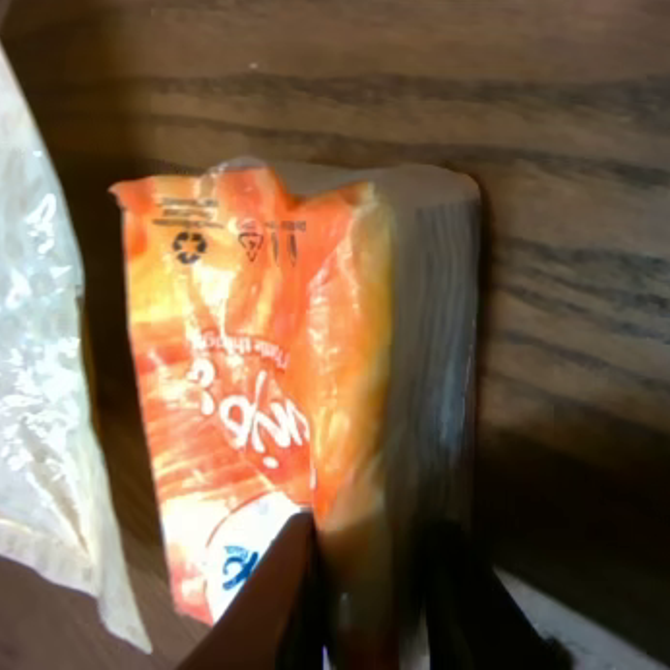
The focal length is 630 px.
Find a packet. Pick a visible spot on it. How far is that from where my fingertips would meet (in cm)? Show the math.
Where the fingertips would meet: at (392, 549), depth: about 9.5 cm
Packet: at (303, 285), depth: about 7.6 cm
Forward = object depth - fingertip depth = 7.6 - 9.5 = -1.9 cm
Right of the fingertips: about -1.1 cm
Down from the fingertips: about -3.9 cm
Distance = sqrt(forward^2 + right^2 + down^2) = sqrt((-1.9)^2 + (-1.1)^2 + (-3.9)^2) = 4.5 cm
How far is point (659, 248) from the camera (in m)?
0.08
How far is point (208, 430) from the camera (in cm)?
9.6
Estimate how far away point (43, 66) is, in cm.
15.8
